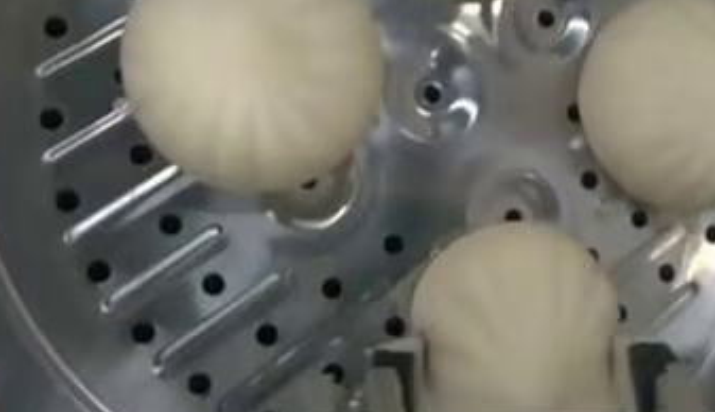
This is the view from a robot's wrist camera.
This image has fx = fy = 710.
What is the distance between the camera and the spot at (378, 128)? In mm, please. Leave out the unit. 236
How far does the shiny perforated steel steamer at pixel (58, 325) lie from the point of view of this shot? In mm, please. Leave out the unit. 222
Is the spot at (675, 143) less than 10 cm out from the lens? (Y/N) N
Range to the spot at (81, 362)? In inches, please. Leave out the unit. 8.7
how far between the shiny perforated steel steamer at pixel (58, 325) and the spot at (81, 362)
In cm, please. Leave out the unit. 1.2
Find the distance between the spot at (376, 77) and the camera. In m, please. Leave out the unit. 0.211
